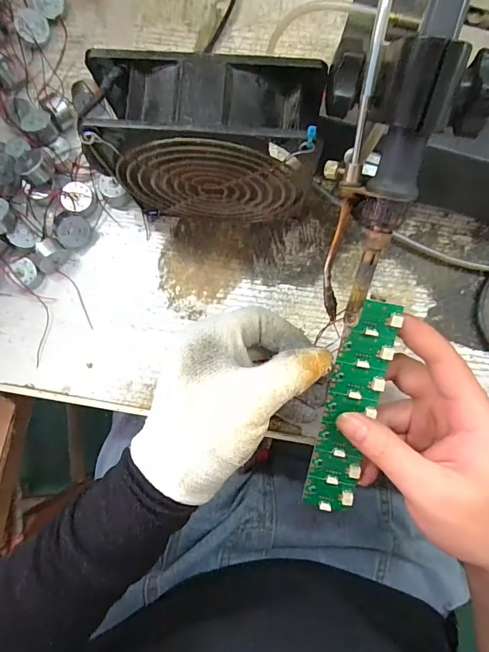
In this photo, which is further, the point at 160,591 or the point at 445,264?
the point at 160,591

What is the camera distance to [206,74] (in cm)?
19.0

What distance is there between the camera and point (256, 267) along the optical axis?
304 millimetres

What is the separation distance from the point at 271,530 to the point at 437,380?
225 millimetres

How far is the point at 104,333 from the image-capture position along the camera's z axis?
302mm

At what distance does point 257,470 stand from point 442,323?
24.4 cm

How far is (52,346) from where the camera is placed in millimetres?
302

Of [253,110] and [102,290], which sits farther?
[102,290]

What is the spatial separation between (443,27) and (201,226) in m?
0.20

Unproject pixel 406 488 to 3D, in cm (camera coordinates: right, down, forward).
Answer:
(8.8, 8.8, 21.4)

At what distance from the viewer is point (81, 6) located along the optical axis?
1.057ft

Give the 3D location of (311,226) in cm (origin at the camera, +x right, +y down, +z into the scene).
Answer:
(5.2, -7.7, 30.5)

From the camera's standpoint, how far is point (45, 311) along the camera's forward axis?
11.89 inches

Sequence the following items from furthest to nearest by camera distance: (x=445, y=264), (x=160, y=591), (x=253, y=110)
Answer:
(x=160, y=591)
(x=445, y=264)
(x=253, y=110)

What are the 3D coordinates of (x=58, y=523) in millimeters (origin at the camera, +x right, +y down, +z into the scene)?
(-108, 115, 229)

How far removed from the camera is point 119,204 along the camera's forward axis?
309mm

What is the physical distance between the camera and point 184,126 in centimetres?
18.8

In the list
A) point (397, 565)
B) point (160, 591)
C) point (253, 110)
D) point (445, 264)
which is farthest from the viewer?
point (397, 565)

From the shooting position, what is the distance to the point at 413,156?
0.17 meters

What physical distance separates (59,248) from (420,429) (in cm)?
28.2

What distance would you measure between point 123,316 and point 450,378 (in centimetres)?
22.6

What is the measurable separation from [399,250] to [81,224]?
241 millimetres

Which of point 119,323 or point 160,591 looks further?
point 160,591
